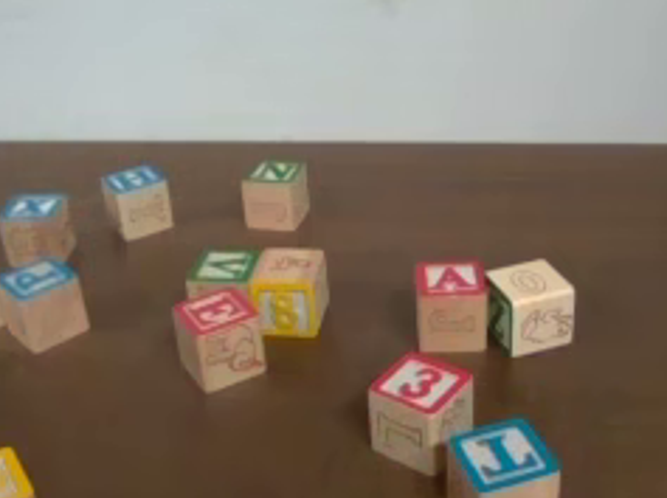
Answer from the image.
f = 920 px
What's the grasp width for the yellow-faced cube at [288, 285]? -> 3.5 centimeters
